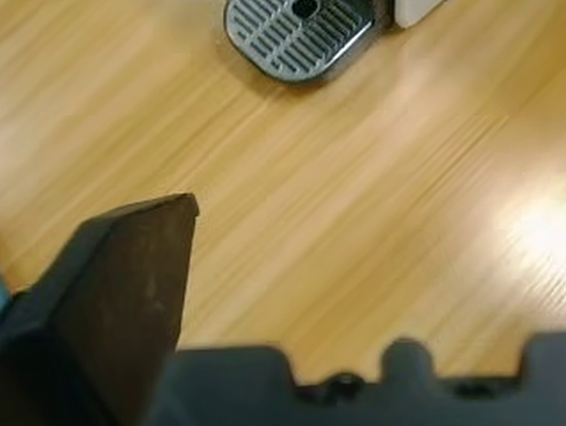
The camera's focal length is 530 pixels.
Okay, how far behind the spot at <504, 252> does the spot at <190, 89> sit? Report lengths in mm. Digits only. 64
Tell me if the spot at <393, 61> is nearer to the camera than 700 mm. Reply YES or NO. YES
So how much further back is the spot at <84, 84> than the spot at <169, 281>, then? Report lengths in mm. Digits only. 285
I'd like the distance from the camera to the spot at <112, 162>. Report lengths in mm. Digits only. 387
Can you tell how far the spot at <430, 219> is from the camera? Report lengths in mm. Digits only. 341
